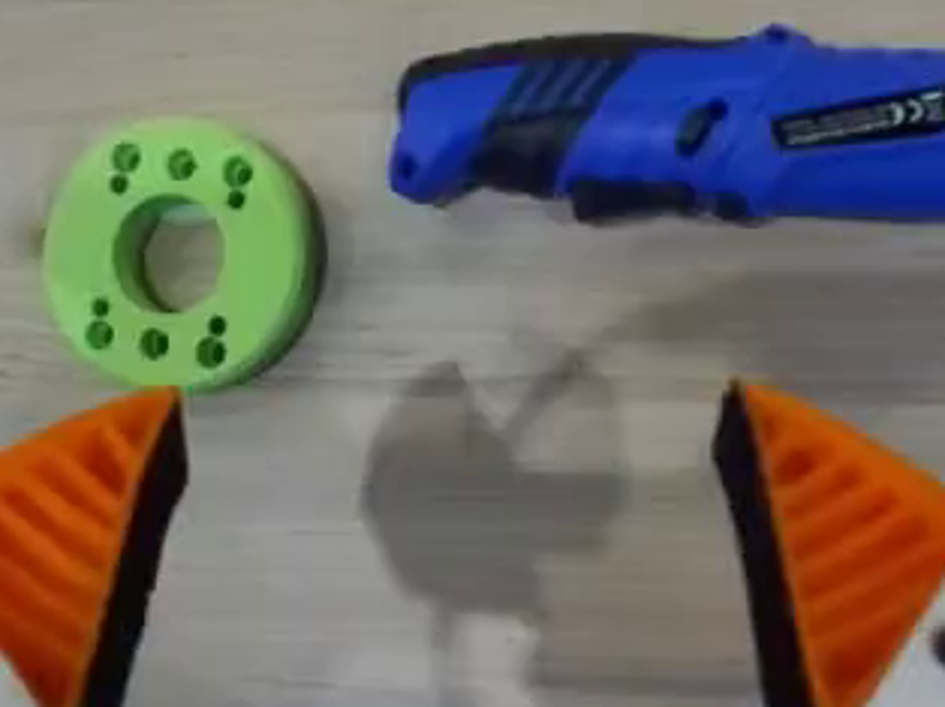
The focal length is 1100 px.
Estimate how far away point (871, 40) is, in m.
0.329
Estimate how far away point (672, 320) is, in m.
0.338
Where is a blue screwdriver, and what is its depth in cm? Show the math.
Location: (768, 127)
Endpoints: (782, 28), (782, 215)
Size in pixels = 215 - 28 = 187 px
True size: about 5.0 cm
Depth = focal length * true size / size in pixels = 1100 * 5.0 / 187 = 29.4 cm
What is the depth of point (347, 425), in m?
0.358
